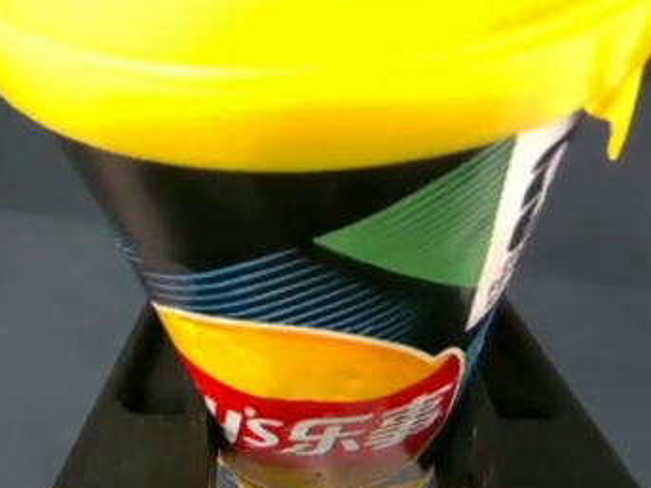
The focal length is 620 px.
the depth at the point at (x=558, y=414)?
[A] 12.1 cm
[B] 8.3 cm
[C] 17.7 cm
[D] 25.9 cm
B
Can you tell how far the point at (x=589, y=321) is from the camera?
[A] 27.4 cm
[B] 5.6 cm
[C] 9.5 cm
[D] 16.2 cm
A
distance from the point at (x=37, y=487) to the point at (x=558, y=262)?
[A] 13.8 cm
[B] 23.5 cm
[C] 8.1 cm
B
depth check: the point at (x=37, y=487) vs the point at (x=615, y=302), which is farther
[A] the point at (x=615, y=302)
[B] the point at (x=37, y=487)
A
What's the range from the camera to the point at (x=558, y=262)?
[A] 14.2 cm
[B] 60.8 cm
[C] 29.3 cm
C
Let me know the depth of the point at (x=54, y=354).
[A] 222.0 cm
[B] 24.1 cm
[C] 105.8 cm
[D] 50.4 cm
B
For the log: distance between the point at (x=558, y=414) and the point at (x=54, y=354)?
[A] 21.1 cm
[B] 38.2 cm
A
